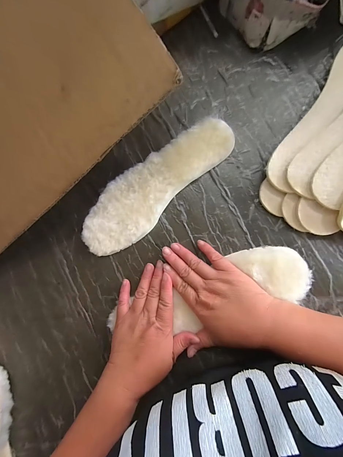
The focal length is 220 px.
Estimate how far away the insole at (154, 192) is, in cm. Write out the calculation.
Opposite edges: (88, 249), (221, 119)
True span: about 28.6 cm
Apparent span = sqrt((221 - 88)^2 + (249 - 119)^2) = 186 px
Distance from the camera = focal length * true span / apparent span = 220 * 28.6 / 186 = 33.8 cm
